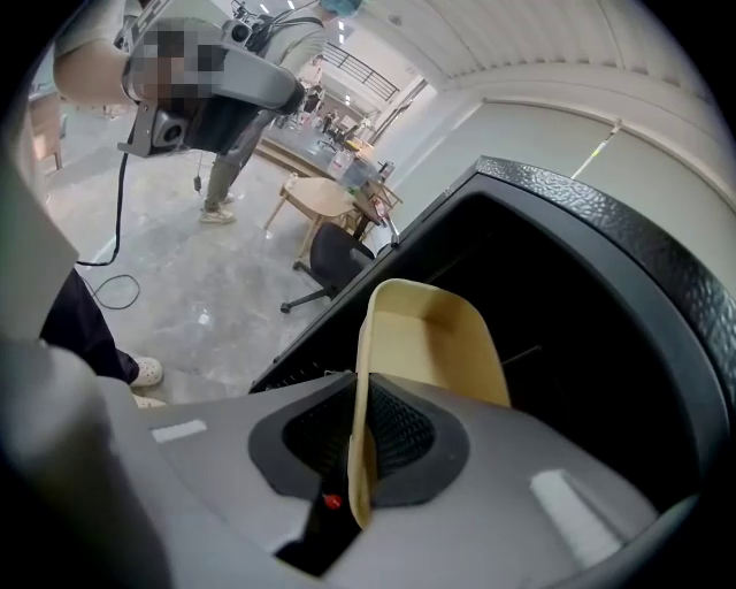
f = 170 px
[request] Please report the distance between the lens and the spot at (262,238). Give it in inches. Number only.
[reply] 47.5
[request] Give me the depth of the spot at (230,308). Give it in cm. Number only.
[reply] 80.3
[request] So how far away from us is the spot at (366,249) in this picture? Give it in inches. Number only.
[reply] 45.1
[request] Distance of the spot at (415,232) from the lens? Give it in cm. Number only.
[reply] 13.5
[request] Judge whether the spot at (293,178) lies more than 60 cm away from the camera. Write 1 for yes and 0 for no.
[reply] 1
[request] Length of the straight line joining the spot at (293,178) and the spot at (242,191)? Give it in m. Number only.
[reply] 0.847
